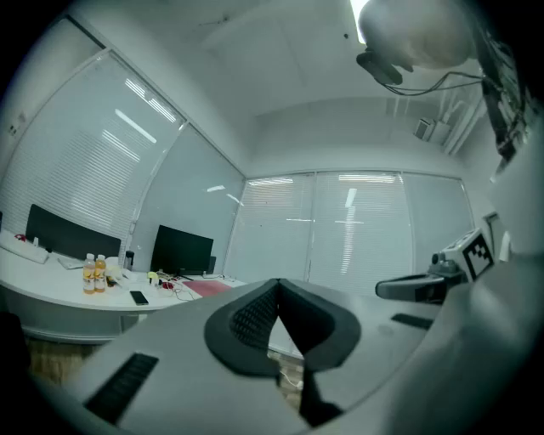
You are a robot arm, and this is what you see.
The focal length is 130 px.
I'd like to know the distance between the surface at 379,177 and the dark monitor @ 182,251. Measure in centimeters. 244.7 cm or so.
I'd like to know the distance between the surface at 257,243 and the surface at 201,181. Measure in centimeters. 107.0 cm or so.
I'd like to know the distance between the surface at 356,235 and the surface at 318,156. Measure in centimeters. 128.6 cm or so.
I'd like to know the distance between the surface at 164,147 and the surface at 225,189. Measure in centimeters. 96.9 cm or so.
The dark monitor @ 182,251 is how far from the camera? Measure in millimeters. Maybe 1052 mm.
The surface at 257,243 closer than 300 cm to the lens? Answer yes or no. Yes.
